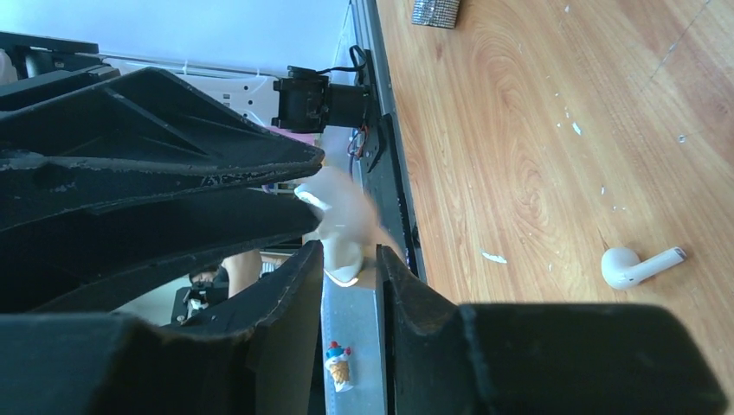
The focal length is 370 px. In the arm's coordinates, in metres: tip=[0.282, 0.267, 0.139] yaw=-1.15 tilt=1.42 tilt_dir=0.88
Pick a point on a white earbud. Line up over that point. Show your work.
White earbud: pixel (625, 271)
Going straight down, the gripper lands at: (355, 250)
Offset right in the image ≈ 0.027 m
Offset up in the image ≈ -0.009 m
Image right, in the arm's axes = (cos(yaw), sin(yaw)) = (cos(-1.15), sin(-1.15)) = (0.408, -0.913)
Image up, in the arm's axes = (-sin(yaw), cos(yaw)) = (0.913, 0.408)
Move = offset right * image right + offset up * image up = 0.027 * (0.408, -0.913) + (-0.009) * (0.913, 0.408) = (0.003, -0.028) m
Goal = tip + move = (0.282, 0.267) + (0.003, -0.028) = (0.285, 0.239) m
Distance to move = sqrt(0.003^2 + (-0.028)^2) = 0.028 m
Lined up before moving (within 0.02 m)? 0.028 >= 0.02, so no
